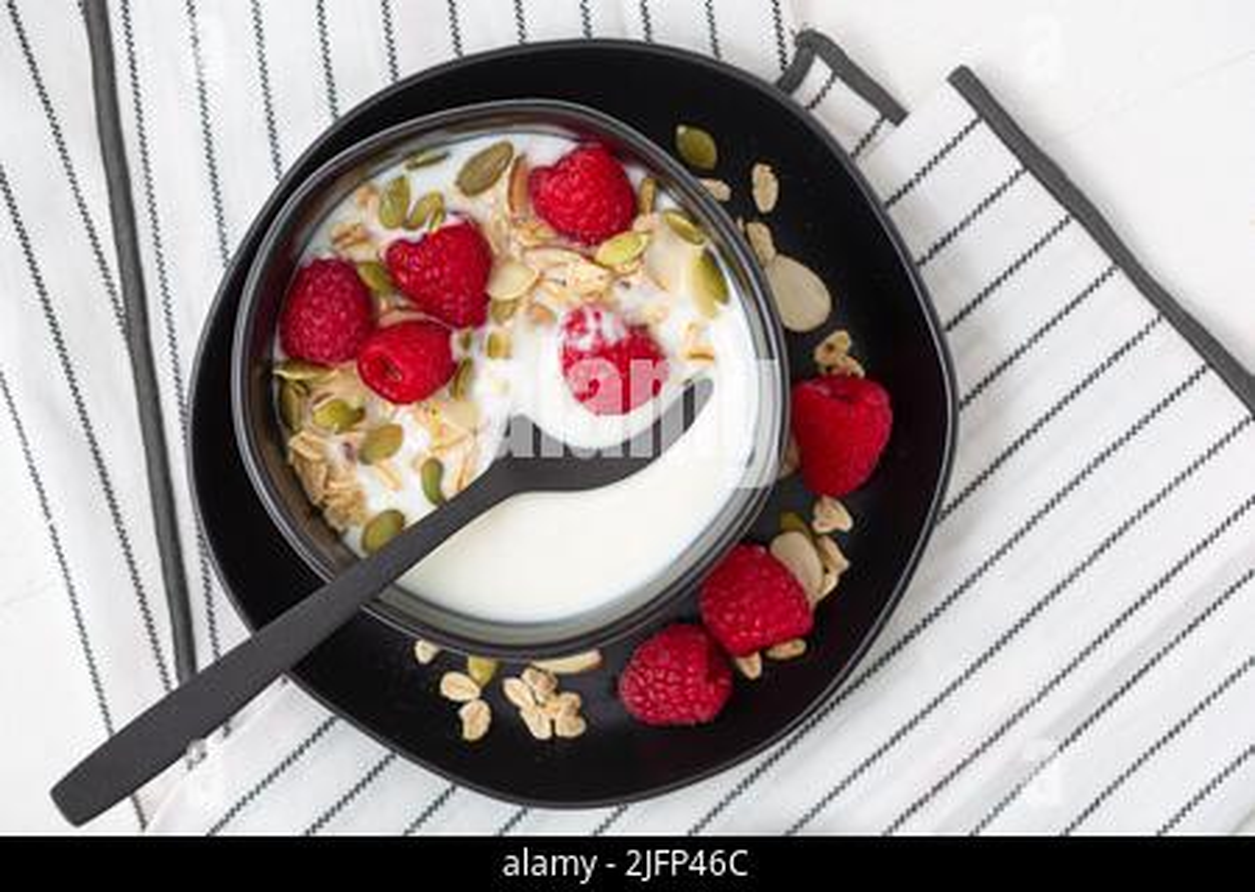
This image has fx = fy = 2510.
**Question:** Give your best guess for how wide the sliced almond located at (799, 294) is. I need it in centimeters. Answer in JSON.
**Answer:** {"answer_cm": 1.1}

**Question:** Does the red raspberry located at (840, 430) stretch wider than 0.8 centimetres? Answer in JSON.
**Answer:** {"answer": true}

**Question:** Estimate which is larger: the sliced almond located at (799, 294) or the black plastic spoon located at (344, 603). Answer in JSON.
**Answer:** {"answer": "black plastic spoon"}

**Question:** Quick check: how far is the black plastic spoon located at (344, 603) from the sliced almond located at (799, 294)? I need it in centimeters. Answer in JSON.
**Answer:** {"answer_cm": 11.7}

